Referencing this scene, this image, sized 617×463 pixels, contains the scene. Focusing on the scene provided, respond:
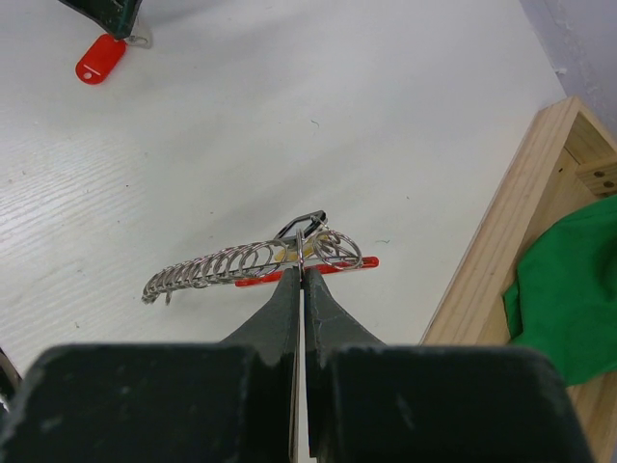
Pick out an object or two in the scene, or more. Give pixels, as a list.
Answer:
- red band (370, 261)
- black tag (305, 223)
- keyring (217, 266)

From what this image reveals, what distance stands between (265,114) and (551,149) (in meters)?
0.33

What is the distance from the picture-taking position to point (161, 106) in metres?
0.31

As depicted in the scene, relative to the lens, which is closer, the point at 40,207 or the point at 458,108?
the point at 40,207

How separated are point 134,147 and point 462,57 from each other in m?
0.39

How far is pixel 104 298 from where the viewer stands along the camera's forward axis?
0.917ft

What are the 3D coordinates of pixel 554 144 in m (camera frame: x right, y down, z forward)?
(0.283, -0.102, 0.428)

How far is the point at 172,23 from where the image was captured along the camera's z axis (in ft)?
1.07

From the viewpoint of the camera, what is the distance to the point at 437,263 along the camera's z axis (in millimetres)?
405

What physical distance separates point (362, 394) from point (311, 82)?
37.8 centimetres

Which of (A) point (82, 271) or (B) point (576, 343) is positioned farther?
(B) point (576, 343)

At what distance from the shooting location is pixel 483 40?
0.48m

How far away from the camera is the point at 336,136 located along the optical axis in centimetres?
37.6

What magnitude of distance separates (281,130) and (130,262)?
17.5 centimetres

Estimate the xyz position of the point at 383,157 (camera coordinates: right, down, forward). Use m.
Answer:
(0.078, -0.079, 0.394)

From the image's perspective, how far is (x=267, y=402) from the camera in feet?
0.17

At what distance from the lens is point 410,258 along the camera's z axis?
1.283 ft

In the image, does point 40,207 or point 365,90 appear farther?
point 365,90
